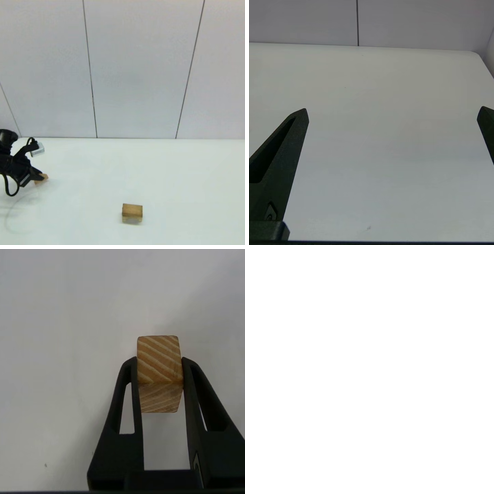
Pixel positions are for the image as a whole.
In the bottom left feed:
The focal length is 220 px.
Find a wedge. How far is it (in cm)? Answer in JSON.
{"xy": [159, 373], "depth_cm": 11.9}
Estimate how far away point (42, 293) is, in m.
0.152
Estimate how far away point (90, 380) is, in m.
0.157
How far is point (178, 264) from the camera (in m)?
0.147
